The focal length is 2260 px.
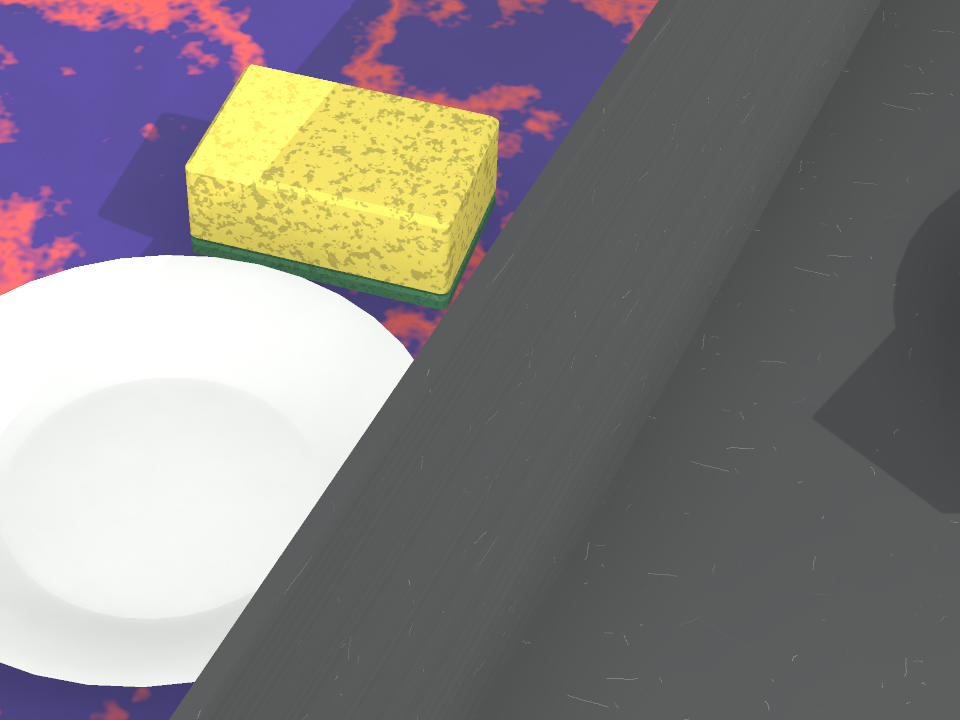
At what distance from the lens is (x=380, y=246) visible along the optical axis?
2.328 ft

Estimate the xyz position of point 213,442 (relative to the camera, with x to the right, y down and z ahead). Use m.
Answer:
(-0.080, 0.025, 0.674)

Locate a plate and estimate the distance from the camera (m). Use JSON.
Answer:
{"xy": [166, 453], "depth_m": 0.670}

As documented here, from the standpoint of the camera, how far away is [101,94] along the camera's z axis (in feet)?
2.606

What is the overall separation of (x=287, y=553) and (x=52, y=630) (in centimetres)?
20.3

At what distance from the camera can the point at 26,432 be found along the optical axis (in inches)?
26.53

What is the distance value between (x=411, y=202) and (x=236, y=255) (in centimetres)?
6.7

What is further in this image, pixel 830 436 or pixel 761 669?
pixel 830 436

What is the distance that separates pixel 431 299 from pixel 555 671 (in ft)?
0.489

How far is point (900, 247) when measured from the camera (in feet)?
2.449

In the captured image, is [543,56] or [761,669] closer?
[761,669]

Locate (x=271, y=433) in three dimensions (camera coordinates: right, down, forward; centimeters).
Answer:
(-6.3, 2.2, 67.7)

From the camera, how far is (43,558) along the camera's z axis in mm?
640

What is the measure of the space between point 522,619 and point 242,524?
90 millimetres

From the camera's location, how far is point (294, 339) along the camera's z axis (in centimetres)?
69.2

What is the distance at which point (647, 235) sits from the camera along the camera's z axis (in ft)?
1.998

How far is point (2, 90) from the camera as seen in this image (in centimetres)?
79.4

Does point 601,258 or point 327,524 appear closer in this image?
point 327,524
